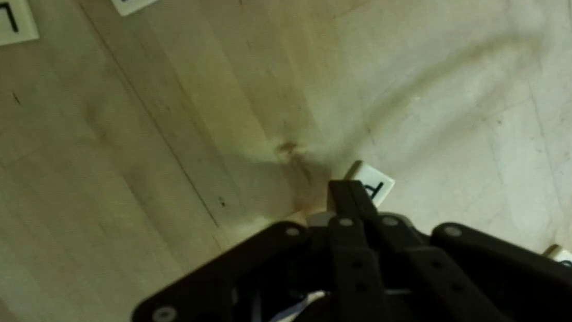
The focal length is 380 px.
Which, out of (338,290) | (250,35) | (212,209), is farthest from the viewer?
(212,209)

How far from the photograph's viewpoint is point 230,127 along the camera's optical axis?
0.569 ft

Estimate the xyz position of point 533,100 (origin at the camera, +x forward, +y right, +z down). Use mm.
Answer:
(176, 112, -27)

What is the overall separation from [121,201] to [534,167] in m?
0.199

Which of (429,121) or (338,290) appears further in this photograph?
(429,121)

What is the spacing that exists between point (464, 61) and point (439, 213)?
0.073 metres

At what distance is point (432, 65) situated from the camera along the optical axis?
17.0 cm

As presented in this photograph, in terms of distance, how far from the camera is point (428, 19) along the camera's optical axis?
0.538ft

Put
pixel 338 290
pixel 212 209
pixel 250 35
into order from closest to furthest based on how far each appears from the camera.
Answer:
pixel 338 290
pixel 250 35
pixel 212 209

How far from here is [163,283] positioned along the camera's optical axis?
7.70 inches

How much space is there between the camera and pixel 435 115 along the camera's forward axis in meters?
0.176

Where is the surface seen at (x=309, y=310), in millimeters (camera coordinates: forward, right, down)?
(90, 5, 36)

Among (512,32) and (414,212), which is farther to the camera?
(414,212)

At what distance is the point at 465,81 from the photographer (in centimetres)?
17.2

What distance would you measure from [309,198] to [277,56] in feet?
0.225

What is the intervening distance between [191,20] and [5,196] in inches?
4.82

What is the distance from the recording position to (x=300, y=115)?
0.569 feet

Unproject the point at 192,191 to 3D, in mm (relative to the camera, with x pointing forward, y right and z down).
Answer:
(181, -45, 15)

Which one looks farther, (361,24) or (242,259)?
(361,24)

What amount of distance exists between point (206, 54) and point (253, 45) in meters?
0.020

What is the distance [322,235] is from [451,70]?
99 millimetres

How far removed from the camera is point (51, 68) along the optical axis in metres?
0.161

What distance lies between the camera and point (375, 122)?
6.93 inches
